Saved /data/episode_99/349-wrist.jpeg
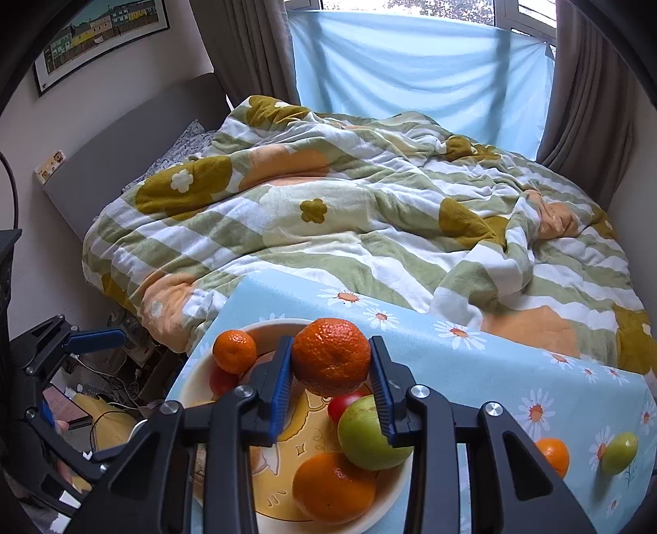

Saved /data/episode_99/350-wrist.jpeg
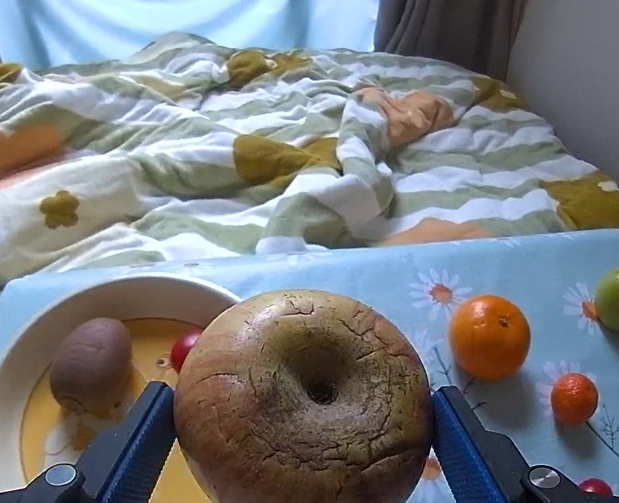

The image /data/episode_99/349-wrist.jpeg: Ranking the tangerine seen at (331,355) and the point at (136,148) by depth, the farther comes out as the point at (136,148).
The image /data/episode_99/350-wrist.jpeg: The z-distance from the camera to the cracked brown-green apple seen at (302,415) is 9.3 centimetres.
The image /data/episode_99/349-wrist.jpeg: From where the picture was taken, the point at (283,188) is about 61.4 centimetres away.
